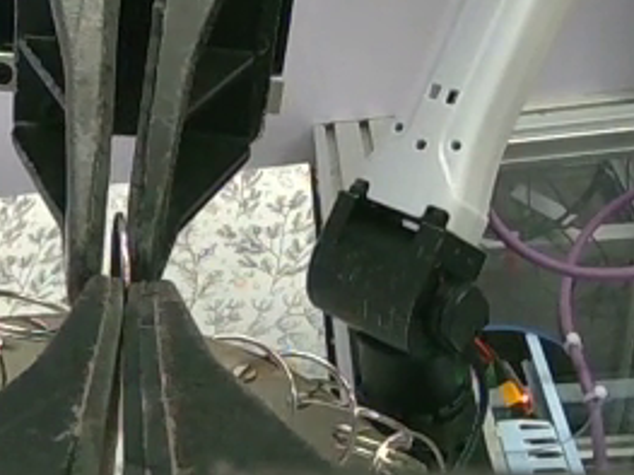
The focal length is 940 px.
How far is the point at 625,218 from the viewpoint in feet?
2.436

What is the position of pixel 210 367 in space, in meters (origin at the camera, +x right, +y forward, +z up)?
(-0.012, 0.104, -0.014)

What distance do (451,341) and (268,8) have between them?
1.071ft

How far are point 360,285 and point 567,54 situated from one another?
1.316 ft

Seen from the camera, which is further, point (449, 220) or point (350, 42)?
point (350, 42)

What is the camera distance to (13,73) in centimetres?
21.9

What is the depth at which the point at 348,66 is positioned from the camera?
825 millimetres

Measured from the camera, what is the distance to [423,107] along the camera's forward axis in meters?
0.522

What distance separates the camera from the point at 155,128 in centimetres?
16.2

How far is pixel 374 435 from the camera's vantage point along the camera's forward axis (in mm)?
581

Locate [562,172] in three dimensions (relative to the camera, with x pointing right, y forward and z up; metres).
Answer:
(0.199, 0.821, 0.055)

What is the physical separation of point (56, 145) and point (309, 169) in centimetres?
60.8

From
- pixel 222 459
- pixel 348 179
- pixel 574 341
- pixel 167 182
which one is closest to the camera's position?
pixel 222 459

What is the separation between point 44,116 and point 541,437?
44.4 cm

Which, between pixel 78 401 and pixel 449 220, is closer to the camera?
pixel 78 401

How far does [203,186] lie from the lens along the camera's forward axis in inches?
8.16

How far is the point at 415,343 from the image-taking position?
51.3 cm

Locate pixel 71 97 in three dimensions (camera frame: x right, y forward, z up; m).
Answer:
(-0.044, 0.163, 0.025)

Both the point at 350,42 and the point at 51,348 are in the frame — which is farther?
the point at 350,42

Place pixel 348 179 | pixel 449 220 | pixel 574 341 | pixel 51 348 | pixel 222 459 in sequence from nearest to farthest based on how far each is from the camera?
pixel 222 459 < pixel 51 348 < pixel 449 220 < pixel 574 341 < pixel 348 179

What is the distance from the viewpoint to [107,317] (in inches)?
4.69

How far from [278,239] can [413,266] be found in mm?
254

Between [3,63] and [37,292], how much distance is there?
519 mm
